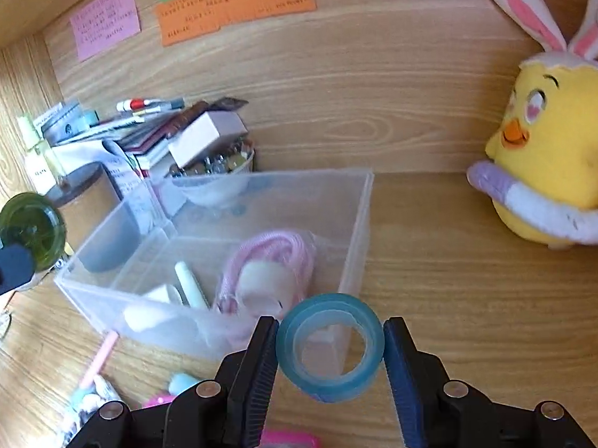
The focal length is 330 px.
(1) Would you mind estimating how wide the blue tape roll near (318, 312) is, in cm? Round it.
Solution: That'd be about 4 cm.
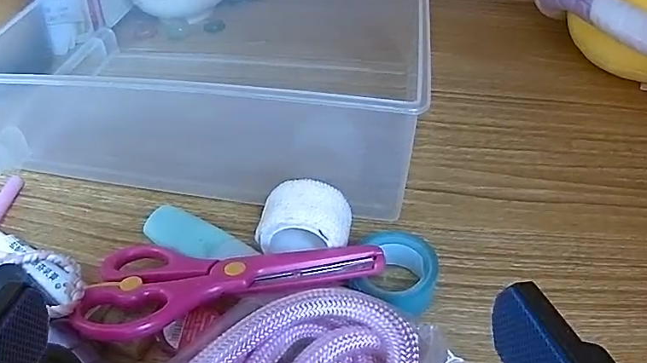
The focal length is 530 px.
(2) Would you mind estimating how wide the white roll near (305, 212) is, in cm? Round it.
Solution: That'd be about 4 cm.
